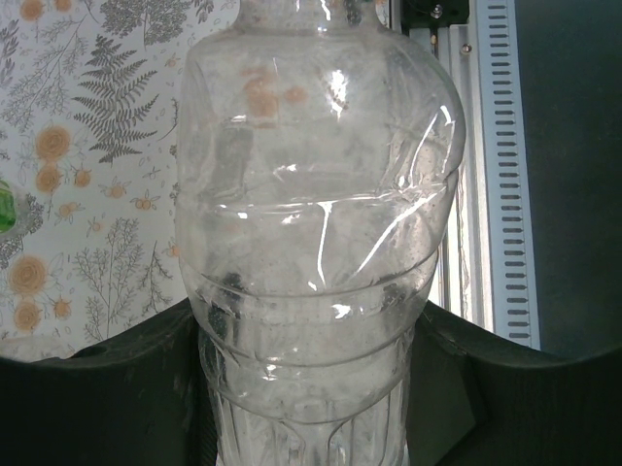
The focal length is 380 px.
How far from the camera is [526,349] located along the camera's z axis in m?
0.075

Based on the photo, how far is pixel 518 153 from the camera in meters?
0.380

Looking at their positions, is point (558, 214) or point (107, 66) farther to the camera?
point (107, 66)

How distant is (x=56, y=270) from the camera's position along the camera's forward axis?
396 mm

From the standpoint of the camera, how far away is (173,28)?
43.1 cm

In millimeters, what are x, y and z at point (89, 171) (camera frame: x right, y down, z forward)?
(-236, -68, 411)

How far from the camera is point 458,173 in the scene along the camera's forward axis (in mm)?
384

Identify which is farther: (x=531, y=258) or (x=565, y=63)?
(x=565, y=63)

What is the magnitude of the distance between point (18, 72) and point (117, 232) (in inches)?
9.20

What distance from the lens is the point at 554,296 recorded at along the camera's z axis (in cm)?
35.5

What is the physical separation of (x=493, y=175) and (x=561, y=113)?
0.097m

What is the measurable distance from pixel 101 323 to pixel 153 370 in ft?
1.197

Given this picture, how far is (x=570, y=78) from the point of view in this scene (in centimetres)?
38.8

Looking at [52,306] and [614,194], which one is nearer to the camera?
[614,194]

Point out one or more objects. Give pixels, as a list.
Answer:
- colourless bottle [316,233]

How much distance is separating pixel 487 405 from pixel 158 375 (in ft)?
0.198

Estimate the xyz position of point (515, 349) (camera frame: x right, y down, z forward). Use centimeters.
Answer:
(4.1, 2.3, 7.5)

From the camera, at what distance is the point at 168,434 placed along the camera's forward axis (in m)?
0.078
